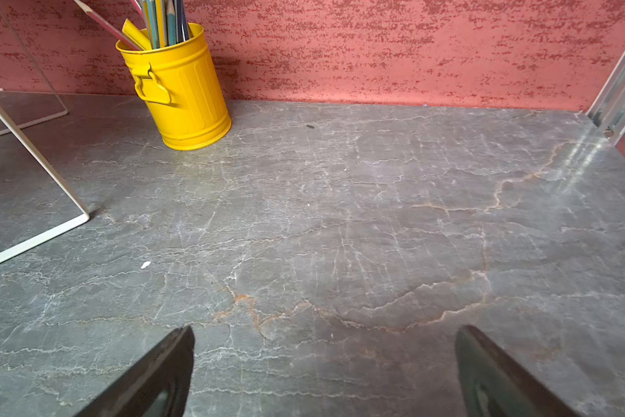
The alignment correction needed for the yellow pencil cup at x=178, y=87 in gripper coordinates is 15.8 centimeters to the left and 4.2 centimeters up.
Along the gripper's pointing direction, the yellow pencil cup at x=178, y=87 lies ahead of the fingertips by 25.3 centimeters.
